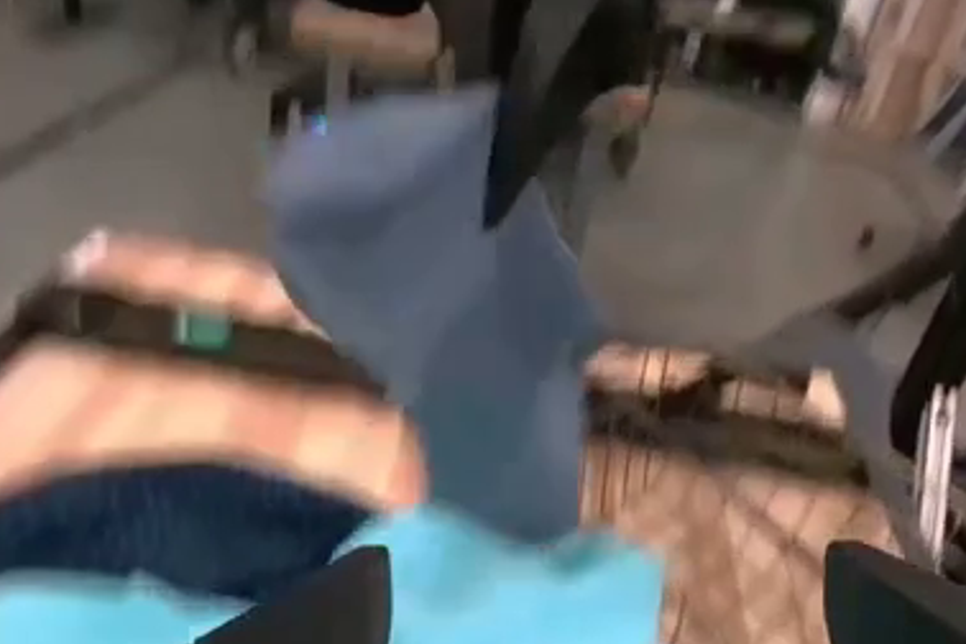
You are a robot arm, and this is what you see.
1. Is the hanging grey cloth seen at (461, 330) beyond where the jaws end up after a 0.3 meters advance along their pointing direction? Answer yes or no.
no
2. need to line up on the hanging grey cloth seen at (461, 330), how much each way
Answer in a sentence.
You'd go 0.035 meters to the left and 0.001 meters up.
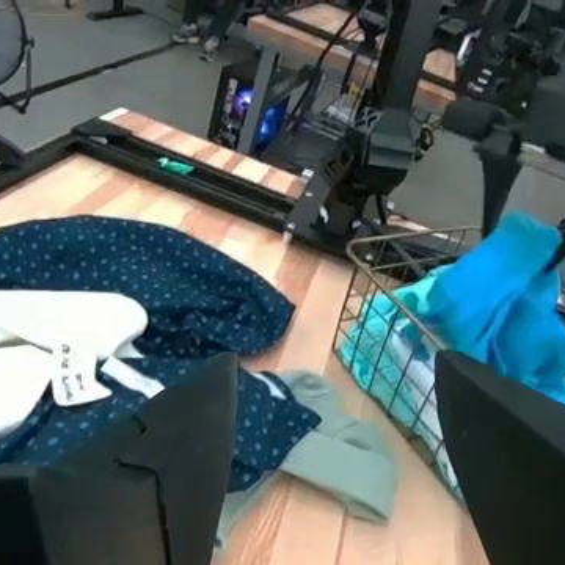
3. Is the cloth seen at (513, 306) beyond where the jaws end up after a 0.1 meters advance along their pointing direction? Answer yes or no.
yes
